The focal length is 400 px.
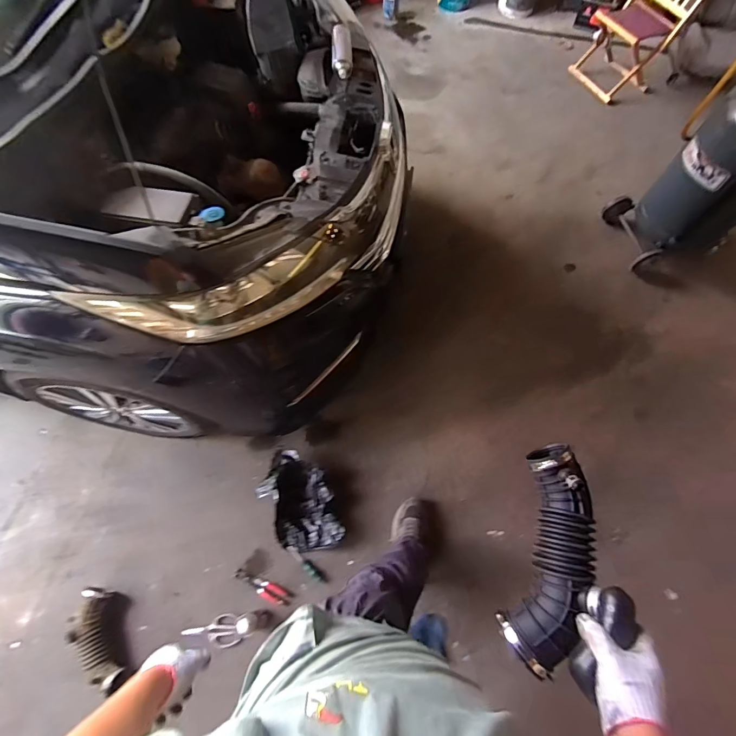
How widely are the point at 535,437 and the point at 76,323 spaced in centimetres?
164.9

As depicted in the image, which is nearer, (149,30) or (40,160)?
(40,160)

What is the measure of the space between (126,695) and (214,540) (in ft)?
3.578

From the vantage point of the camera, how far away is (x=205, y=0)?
1339 millimetres

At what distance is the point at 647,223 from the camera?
6.051ft

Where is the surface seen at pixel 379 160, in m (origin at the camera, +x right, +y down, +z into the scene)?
(0.035, -0.625, 1.202)

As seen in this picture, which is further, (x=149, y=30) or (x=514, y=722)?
(x=514, y=722)

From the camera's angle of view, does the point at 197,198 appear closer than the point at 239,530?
Yes

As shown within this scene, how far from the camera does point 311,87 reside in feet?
4.062

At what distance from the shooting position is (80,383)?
3.889ft

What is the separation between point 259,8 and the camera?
1191 mm

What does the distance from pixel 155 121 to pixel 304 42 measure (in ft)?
2.046

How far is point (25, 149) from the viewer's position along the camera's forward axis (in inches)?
34.19

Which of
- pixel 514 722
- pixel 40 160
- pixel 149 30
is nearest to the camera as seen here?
pixel 40 160

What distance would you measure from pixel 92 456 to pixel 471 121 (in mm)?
2443

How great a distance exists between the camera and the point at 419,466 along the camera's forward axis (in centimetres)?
157.3

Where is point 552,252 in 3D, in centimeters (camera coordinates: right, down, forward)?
(95.0, -59.7, 205.9)

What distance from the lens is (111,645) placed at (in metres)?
1.272

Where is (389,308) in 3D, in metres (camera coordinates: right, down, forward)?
(0.089, -0.248, 1.649)

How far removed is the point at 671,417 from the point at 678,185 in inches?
40.18

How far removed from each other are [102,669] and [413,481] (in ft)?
3.781

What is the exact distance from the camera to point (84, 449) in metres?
1.552

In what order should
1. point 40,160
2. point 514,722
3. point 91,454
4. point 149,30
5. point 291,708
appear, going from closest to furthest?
point 291,708 < point 40,160 < point 149,30 < point 514,722 < point 91,454
